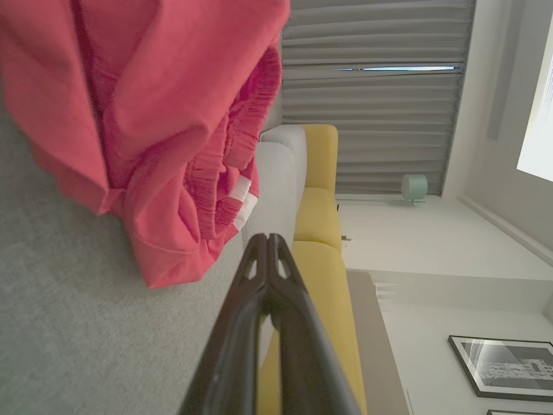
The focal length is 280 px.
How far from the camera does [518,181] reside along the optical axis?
8.749 feet

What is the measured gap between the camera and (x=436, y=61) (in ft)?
10.492

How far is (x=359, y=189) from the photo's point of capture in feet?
12.489

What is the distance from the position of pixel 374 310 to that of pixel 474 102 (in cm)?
289.2

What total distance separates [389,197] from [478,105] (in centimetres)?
137.7

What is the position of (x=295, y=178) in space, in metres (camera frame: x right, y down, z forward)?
(0.098, -0.154, 1.513)

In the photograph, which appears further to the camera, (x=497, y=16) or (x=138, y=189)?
(x=497, y=16)

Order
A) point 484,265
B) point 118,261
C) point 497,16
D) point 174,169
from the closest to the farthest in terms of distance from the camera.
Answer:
point 174,169 < point 118,261 < point 484,265 < point 497,16

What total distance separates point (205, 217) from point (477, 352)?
6.905ft

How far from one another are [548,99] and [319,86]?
2108 mm

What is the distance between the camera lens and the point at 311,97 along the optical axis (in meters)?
3.477

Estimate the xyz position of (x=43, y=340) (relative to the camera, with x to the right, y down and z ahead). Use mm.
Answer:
(-96, 55, 107)

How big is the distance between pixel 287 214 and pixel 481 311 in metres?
1.813

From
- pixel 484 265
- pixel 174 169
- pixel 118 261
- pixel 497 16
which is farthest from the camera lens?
pixel 497 16

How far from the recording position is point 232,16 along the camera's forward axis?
0.409 ft

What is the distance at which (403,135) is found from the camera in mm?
3507

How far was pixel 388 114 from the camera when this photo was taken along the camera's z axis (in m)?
3.446

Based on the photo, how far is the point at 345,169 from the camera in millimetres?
3730

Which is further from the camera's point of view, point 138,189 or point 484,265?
point 484,265

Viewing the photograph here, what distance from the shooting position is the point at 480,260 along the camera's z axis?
2.147m

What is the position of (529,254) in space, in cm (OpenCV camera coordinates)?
(200.0, 37.2, 222.7)

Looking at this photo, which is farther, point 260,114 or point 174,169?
point 260,114

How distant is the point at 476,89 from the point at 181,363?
3.999 metres
